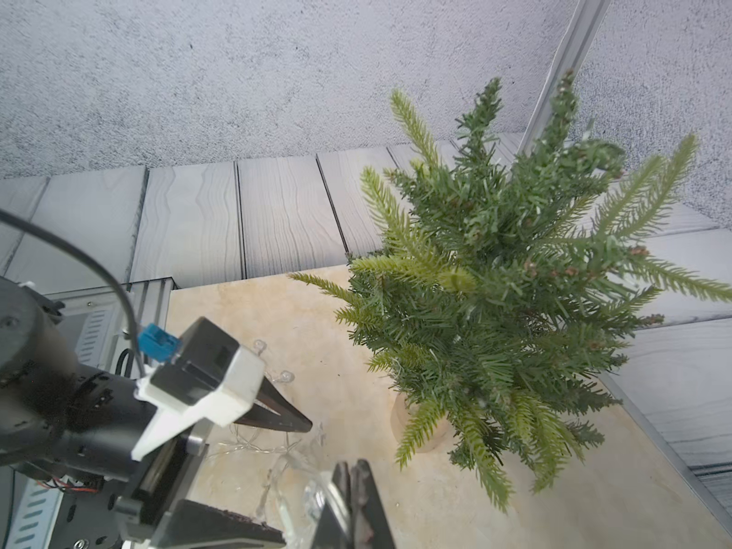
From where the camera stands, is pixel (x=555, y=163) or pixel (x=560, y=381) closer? pixel (x=555, y=163)
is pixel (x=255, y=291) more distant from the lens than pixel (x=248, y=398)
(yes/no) yes
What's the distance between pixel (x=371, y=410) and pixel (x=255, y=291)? around 11.8 in
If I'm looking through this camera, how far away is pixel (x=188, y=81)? around 15.8 in
